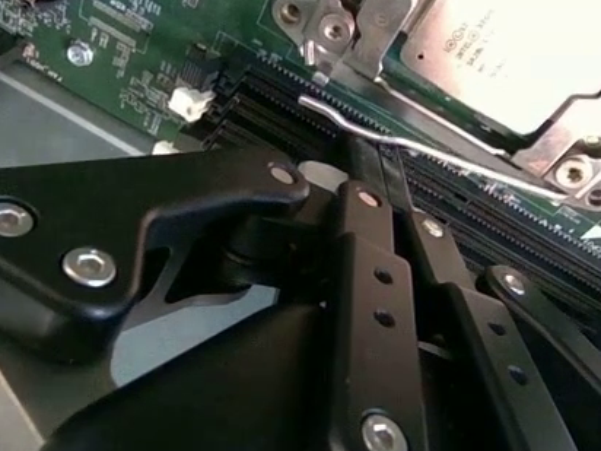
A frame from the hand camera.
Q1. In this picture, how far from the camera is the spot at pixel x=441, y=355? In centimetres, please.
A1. 9.2

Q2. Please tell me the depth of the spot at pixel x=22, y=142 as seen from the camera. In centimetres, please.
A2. 16.9

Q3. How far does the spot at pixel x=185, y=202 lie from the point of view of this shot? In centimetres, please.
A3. 9.4

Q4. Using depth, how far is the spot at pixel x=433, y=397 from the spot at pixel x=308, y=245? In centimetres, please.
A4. 4.0

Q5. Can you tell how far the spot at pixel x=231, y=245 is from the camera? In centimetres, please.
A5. 10.9

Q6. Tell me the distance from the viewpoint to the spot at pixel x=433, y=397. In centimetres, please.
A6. 8.4

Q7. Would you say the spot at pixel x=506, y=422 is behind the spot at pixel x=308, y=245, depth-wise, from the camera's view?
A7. no

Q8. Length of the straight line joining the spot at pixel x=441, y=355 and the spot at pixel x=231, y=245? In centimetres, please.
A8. 4.3

